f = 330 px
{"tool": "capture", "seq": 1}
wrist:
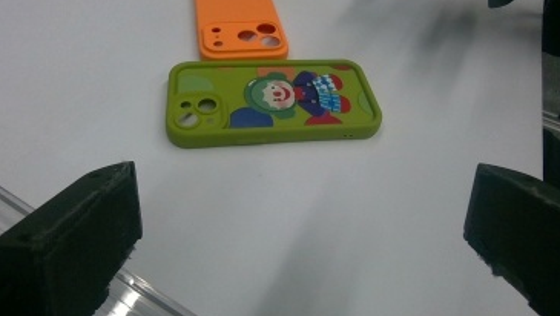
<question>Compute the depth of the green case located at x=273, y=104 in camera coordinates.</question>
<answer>~22.4cm</answer>
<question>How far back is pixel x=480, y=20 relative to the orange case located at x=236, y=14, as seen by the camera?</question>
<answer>~6.0cm</answer>
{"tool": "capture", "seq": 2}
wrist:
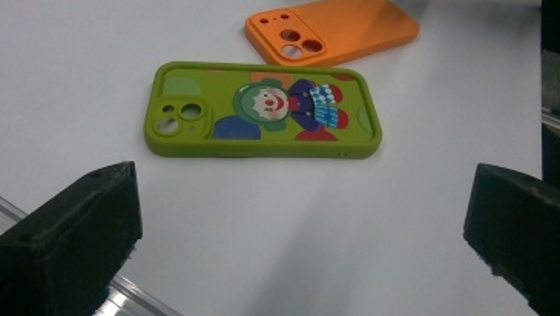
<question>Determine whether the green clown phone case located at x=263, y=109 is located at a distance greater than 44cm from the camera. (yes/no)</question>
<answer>No</answer>
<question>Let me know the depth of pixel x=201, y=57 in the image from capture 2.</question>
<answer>~25.4cm</answer>
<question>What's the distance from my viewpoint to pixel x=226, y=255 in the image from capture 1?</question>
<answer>~17.2cm</answer>
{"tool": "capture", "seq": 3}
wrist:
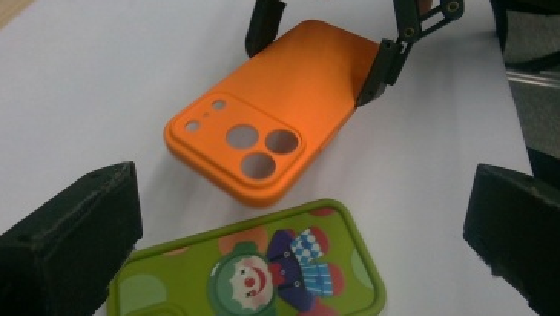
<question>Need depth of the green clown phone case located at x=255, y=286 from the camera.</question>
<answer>~18.4cm</answer>
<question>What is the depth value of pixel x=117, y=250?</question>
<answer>~7.5cm</answer>
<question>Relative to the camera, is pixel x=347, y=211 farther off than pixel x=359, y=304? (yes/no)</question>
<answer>Yes</answer>
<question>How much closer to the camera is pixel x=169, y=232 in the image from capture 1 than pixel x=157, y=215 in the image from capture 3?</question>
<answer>4.2cm</answer>
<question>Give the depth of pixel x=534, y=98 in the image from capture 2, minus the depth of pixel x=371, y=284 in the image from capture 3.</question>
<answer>8.8cm</answer>
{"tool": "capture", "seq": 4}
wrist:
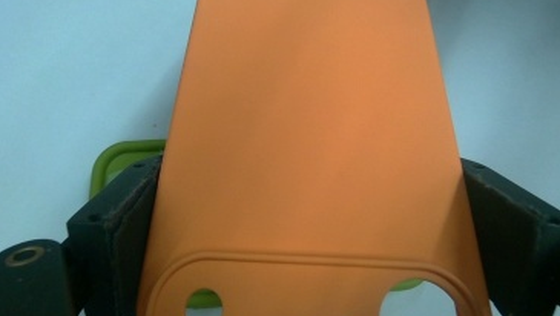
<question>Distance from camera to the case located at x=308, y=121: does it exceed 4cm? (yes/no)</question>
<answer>Yes</answer>
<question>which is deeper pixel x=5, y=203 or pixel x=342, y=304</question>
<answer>Pixel x=5, y=203</answer>
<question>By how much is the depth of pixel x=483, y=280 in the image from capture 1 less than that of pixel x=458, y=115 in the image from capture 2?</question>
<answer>7.1cm</answer>
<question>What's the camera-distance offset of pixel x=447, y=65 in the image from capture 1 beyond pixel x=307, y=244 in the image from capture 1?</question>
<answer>~11.6cm</answer>
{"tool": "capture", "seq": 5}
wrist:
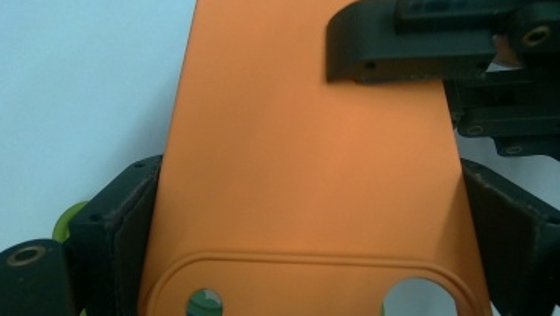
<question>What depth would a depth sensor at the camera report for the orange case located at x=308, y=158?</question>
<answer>~7.4cm</answer>
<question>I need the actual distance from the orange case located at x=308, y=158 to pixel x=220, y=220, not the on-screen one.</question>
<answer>~2.3cm</answer>
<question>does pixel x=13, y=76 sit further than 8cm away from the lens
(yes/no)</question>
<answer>Yes</answer>
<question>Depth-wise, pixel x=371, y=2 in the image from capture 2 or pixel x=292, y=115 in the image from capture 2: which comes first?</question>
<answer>Pixel x=292, y=115 in the image from capture 2</answer>
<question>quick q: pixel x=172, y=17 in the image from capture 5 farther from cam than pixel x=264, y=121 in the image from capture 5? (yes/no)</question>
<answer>Yes</answer>
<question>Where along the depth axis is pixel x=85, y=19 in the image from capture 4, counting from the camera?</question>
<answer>~19.1cm</answer>
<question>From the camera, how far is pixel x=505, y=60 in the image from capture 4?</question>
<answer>~19.6cm</answer>
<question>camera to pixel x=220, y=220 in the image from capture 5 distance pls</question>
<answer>~6.9cm</answer>
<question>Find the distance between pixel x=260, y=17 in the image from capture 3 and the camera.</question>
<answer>~19.9cm</answer>
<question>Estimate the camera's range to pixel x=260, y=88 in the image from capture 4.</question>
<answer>~8.0cm</answer>
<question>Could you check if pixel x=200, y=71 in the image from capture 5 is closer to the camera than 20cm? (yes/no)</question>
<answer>Yes</answer>
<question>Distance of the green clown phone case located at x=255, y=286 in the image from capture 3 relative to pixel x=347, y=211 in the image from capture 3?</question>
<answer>~7.2cm</answer>
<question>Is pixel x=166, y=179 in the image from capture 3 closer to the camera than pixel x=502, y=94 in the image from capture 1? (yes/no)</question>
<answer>Yes</answer>
